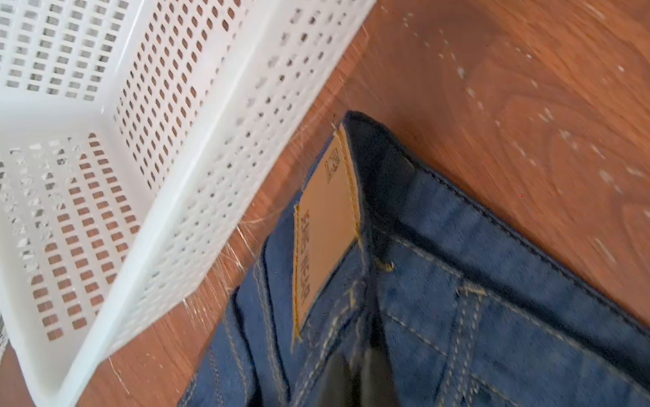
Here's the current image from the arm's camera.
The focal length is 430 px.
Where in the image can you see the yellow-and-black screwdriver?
not in view
